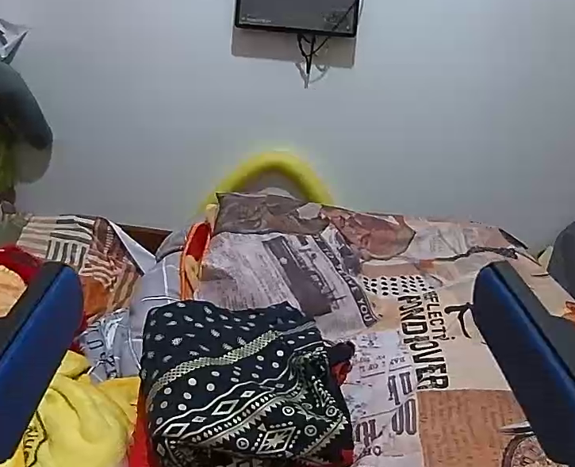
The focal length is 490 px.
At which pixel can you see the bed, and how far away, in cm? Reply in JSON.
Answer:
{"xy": [484, 421], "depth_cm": 52.2}

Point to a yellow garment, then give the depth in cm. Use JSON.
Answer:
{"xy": [75, 445], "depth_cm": 43.2}

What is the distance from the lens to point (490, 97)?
62.47 inches

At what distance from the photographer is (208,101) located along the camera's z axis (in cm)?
161.6

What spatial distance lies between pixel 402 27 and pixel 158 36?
84.5cm

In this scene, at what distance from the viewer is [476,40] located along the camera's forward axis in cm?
150.9

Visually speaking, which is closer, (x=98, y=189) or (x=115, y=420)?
(x=115, y=420)

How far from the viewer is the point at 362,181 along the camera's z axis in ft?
5.62

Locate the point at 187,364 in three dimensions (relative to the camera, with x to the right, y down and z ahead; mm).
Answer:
(-100, 137, 482)

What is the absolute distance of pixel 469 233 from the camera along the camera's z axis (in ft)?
3.31

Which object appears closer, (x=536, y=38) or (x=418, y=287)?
(x=418, y=287)

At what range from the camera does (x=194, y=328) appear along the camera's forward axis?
0.55m

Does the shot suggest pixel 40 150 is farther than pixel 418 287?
Yes

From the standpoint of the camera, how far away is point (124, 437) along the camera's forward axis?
474 millimetres

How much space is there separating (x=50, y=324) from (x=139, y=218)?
176.3 cm

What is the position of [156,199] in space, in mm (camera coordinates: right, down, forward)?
(-482, -117, 1754)

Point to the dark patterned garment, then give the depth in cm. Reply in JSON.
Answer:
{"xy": [246, 393], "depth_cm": 46.1}

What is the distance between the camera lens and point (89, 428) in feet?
1.50

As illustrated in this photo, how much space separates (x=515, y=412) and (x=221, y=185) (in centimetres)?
134.5

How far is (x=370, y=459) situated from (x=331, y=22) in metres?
1.32
